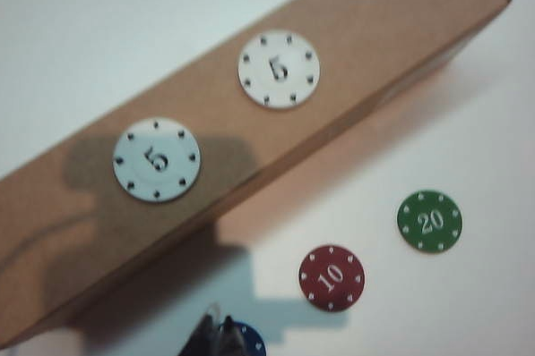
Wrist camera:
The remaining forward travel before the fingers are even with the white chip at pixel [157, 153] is 4 in.
